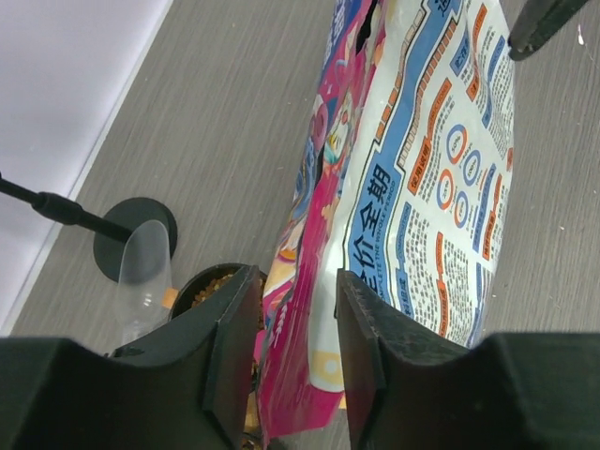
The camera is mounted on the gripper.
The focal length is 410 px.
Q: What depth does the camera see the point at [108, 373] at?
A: 1.7 in
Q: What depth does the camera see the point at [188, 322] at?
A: 3.6 in
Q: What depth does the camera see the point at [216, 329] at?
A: 3.4 in
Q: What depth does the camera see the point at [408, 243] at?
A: 8.5 in
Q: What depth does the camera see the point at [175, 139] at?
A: 21.3 in
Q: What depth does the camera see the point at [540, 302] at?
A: 15.0 in
